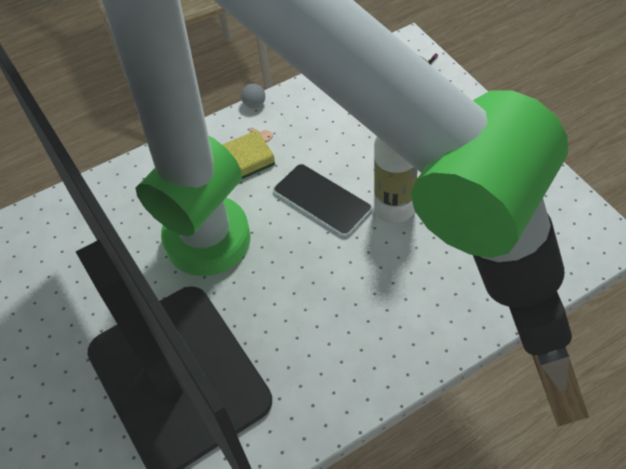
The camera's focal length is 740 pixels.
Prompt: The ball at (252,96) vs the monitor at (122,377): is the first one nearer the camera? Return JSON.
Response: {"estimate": false}

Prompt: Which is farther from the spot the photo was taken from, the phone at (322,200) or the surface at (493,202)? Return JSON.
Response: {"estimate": "phone at (322,200)"}

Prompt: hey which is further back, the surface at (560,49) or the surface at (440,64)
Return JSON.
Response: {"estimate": "surface at (560,49)"}

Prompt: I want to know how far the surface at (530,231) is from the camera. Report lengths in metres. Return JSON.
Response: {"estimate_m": 0.595}

